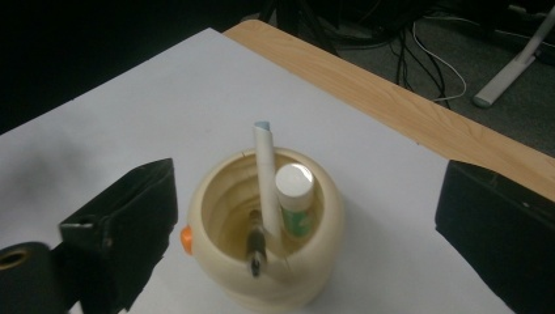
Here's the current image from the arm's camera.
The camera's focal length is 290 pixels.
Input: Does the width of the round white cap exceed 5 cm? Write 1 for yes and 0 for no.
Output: 0
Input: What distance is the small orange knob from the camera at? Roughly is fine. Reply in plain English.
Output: About 18 cm.
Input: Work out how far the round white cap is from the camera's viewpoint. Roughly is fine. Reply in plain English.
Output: Somewhere near 19 cm.
